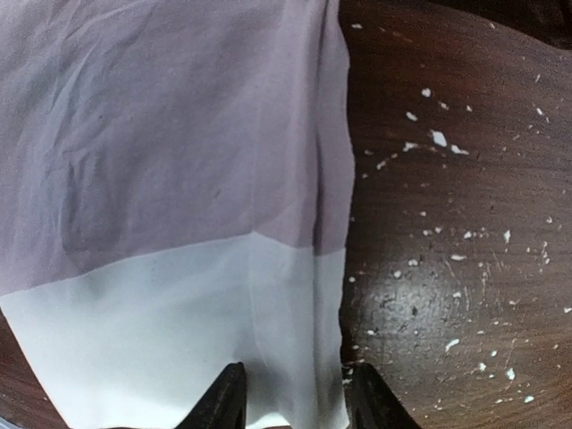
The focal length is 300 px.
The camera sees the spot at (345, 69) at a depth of 83 mm.
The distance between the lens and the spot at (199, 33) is 80 mm.
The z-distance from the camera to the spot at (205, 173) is 87 mm.
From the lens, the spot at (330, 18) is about 79 mm away.
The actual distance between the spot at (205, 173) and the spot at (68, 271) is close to 69 mm.
